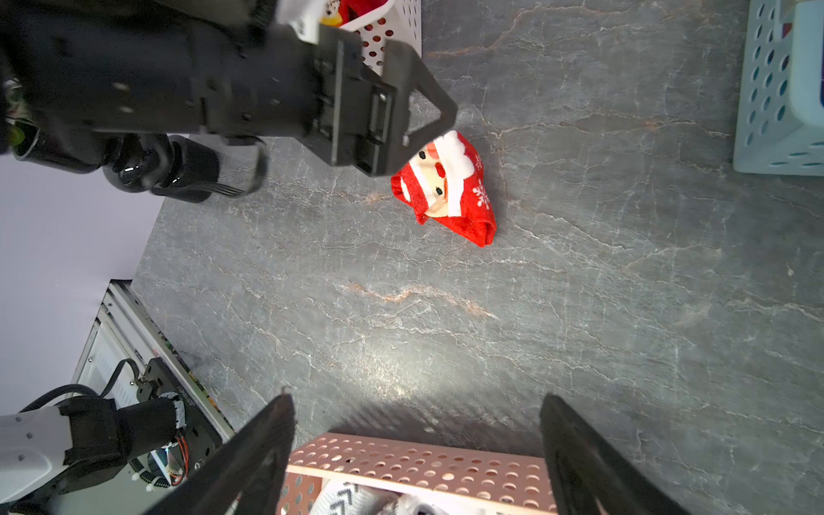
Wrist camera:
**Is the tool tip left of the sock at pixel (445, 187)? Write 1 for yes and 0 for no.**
1

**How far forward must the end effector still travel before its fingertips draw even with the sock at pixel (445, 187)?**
about 7.9 in

